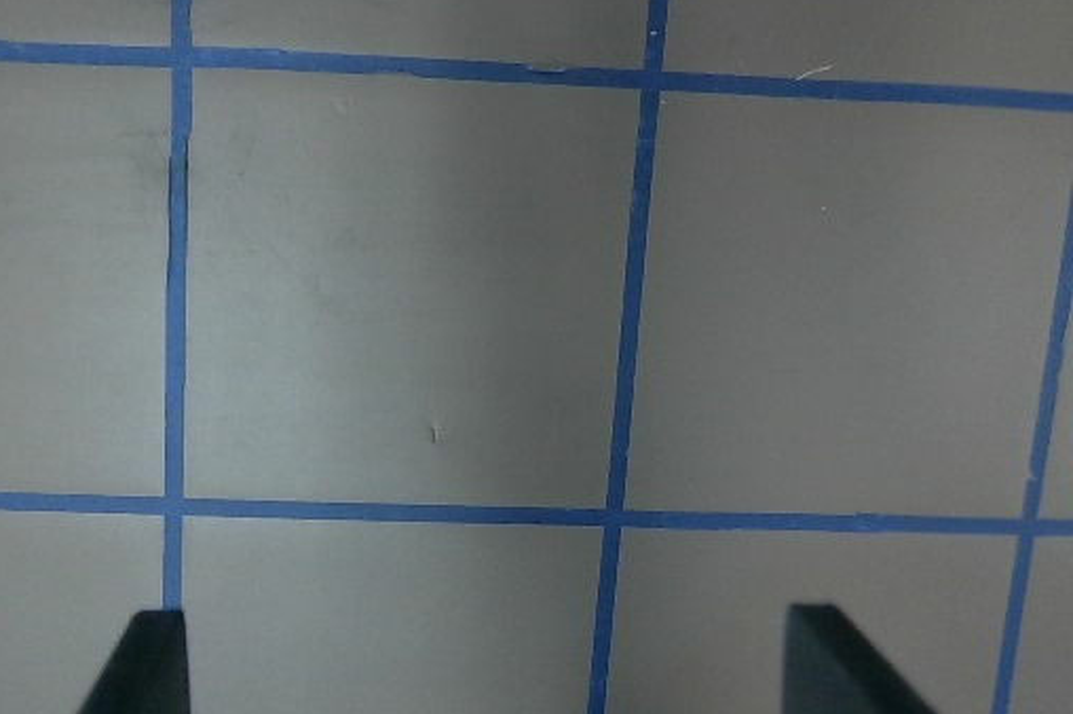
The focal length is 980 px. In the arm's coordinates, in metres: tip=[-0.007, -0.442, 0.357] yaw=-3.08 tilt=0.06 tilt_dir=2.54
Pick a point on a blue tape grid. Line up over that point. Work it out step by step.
Blue tape grid: at (182, 58)
Where the gripper would land: (396, 291)
Offset right in the picture: about -0.108 m
Offset up in the picture: about 0.121 m
Picture right, in the arm's axes = (cos(yaw), sin(yaw)) = (cos(-3.08), sin(-3.08)) = (-0.998, -0.062)
Picture up, in the arm's axes = (-sin(yaw), cos(yaw)) = (0.062, -0.998)
Move = offset right * picture right + offset up * picture up = -0.108 * (-0.998, -0.062) + 0.121 * (0.062, -0.998) = (0.115, -0.114) m
Target = tip + move = (-0.007, -0.442) + (0.115, -0.114) = (0.108, -0.556) m
Length of the move = sqrt(0.115^2 + (-0.114)^2) = 0.162 m
Already lined up (within 0.02 m)? 0.162 >= 0.02, so no
